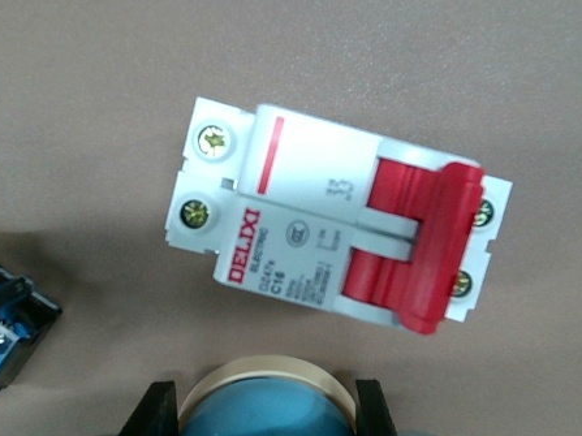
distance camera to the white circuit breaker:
3.8 inches.
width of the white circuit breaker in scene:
1.4 inches.
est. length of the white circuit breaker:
3.0 inches.
